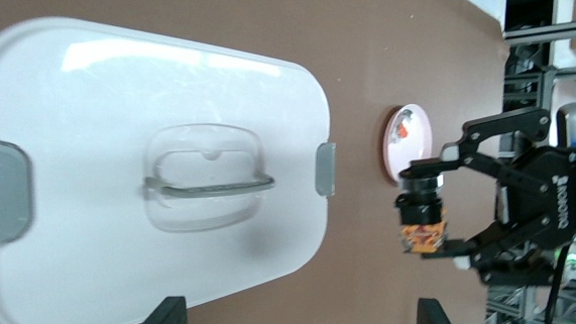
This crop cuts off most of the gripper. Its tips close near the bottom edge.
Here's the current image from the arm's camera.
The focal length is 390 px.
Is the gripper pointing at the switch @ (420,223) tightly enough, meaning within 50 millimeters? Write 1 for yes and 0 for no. 0
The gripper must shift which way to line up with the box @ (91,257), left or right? Left
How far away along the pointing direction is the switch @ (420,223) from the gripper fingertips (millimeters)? 150 millimeters
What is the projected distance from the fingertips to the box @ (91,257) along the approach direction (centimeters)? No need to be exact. 12 centimeters
